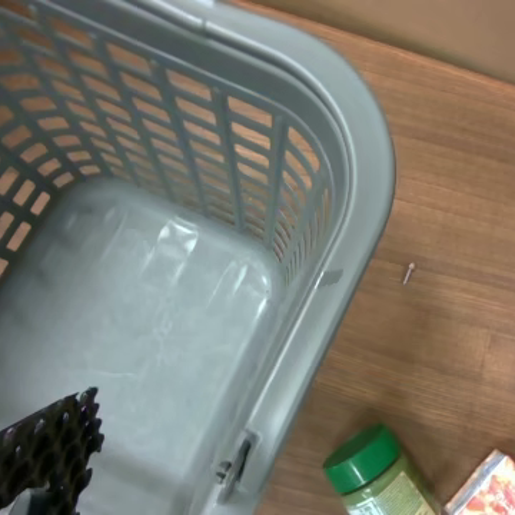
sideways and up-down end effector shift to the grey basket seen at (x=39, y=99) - 202 millimetres left and 30 millimetres up.
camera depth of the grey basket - 329 millimetres.
